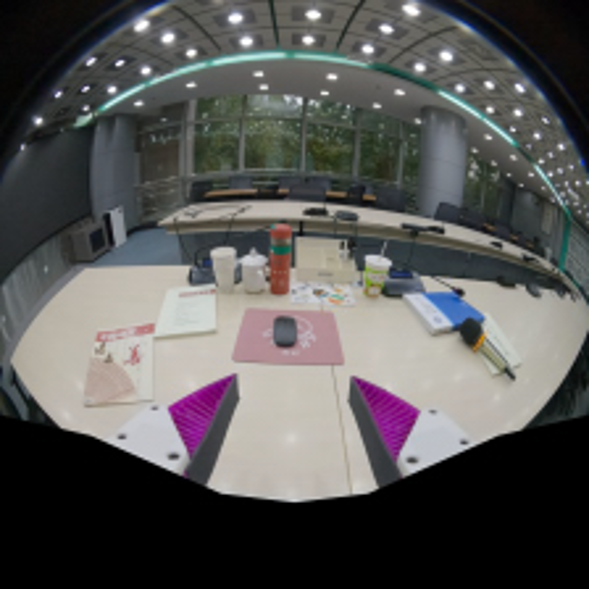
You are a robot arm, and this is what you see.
Query: how far away is the surface at (x=445, y=400) from the camera in this shot
Round it.
Result: 39 cm
Query: Estimate depth: the surface at (x=482, y=224). Round it.
Result: 304 cm
Query: Find the distance between the surface at (x=188, y=169) and the camera. Round it.
Result: 432 cm
